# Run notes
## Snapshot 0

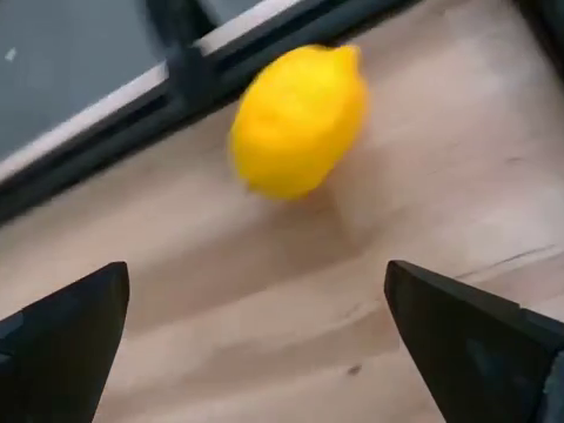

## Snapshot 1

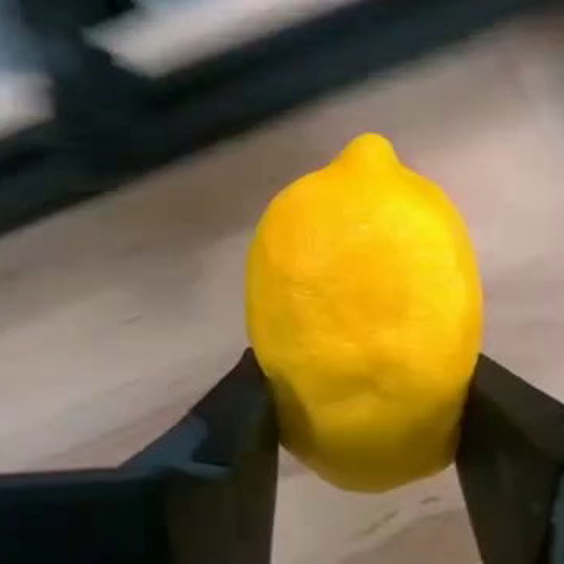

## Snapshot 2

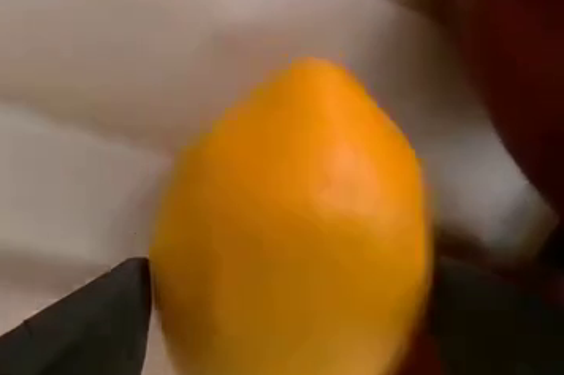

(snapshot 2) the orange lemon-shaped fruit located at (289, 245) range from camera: 3.6 in
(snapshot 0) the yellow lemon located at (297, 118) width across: 1.9 in
